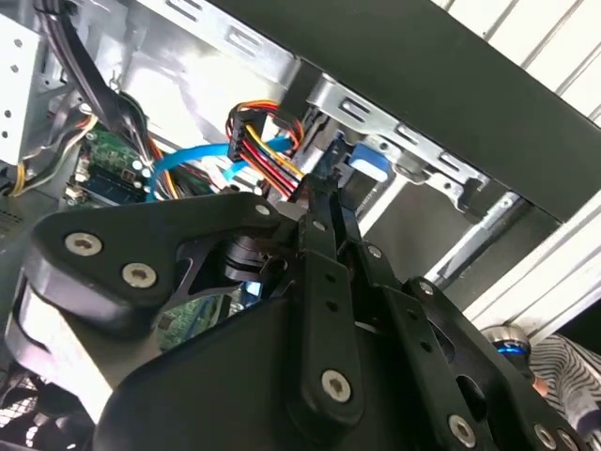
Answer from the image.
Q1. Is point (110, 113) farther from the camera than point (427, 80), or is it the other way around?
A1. Point (110, 113).

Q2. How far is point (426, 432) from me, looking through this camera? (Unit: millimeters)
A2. 65 mm.

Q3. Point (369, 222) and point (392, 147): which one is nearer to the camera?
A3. Point (392, 147).

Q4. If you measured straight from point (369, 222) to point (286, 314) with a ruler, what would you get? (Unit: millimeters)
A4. 108 mm.

